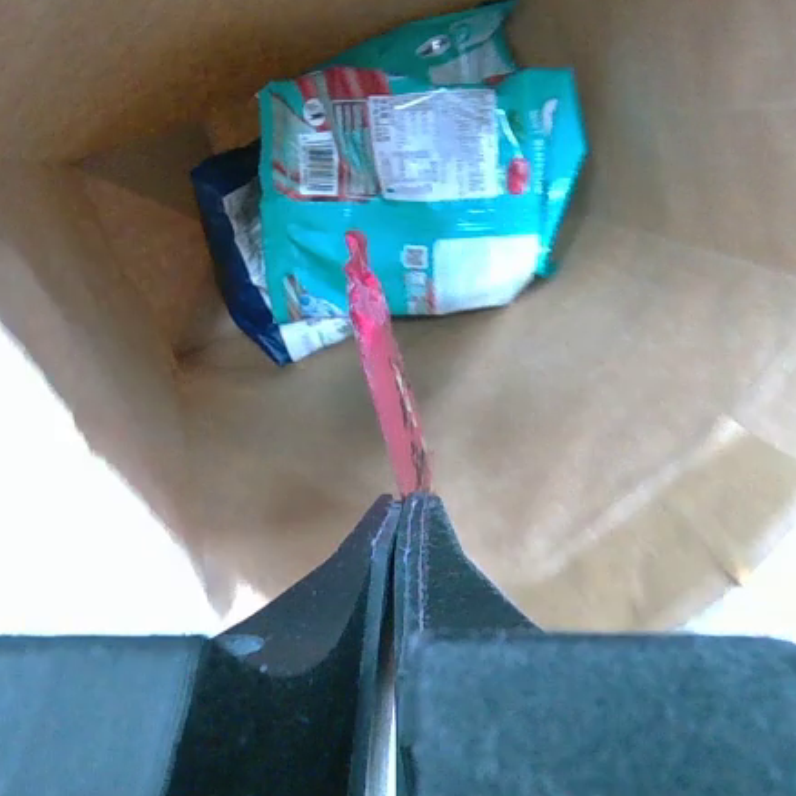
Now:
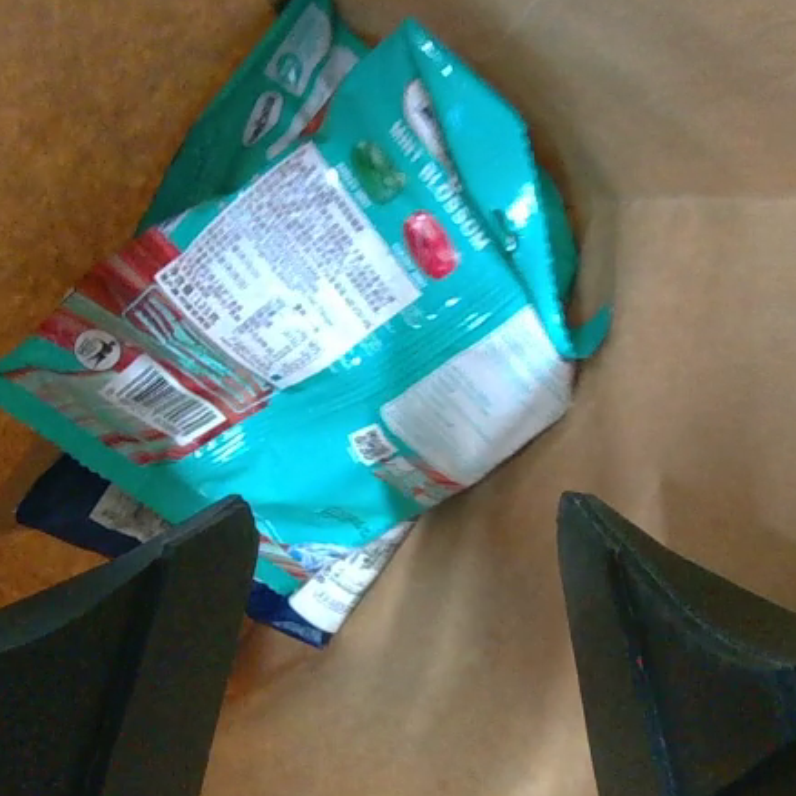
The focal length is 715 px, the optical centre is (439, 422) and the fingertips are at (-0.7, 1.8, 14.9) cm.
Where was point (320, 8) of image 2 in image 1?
[499, 16]
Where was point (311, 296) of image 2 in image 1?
[443, 161]
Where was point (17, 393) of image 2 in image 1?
[268, 105]
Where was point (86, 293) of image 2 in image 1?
[325, 77]
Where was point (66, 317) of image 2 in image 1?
[312, 84]
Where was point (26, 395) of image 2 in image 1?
[270, 109]
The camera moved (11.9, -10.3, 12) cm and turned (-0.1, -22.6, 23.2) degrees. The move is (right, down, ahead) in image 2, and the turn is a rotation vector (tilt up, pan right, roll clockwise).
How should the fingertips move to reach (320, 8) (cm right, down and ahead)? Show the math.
Match in image 1: (499, 16)
Lens distortion: small
With the camera's turn undone = (499, 16) rotated by (0.1, 22.6, -23.2) degrees = (612, -62)
Disparity in x = 612 - 320 = 292 px
Pixels from centre = 612 - 439 = 173 px
Depth = (focal length * move right - pixels from centre * move ahead) / disparity = (715 * 11.9 - 173 * 12) / 292 = (8508.5 - 2076) / 292 = 6432.5 / 292 = 22.0 cm
Right of the camera ~ -3.7 cm
Down from the camera ~ -12.9 cm
From the fingertips = (right, down, depth) - fingertips = (-3.7, -12.9, 22.0) - (-0.7, 1.8, 14.9) = (-3.0, -14.7, 7.1) cm
Between the fingers? no
